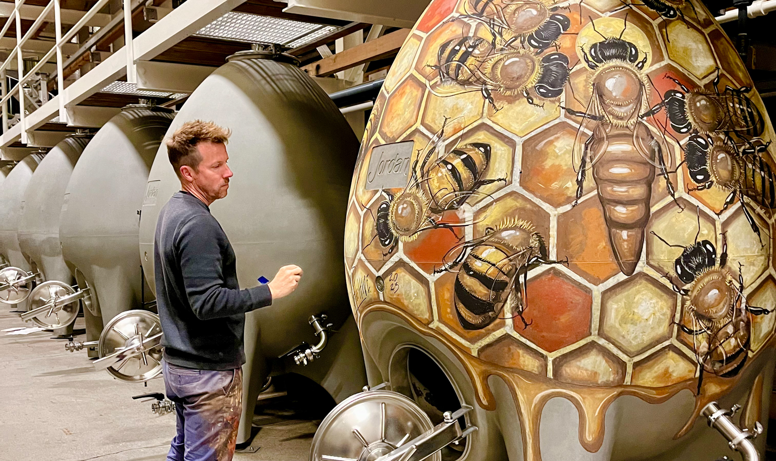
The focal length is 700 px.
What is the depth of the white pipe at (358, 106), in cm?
523.4
